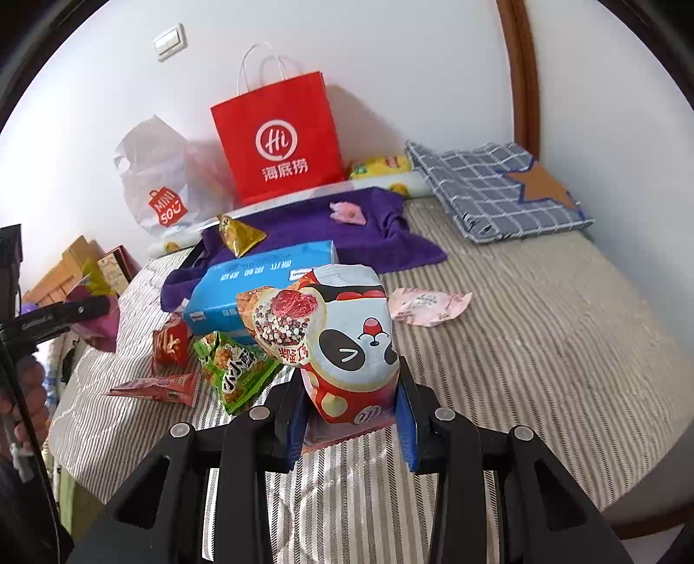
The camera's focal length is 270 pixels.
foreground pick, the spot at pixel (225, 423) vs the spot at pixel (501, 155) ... the spot at pixel (225, 423)
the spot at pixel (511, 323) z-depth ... 21.7 cm
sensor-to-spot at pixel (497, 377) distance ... 18.2 cm
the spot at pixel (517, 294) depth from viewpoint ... 24.2 cm
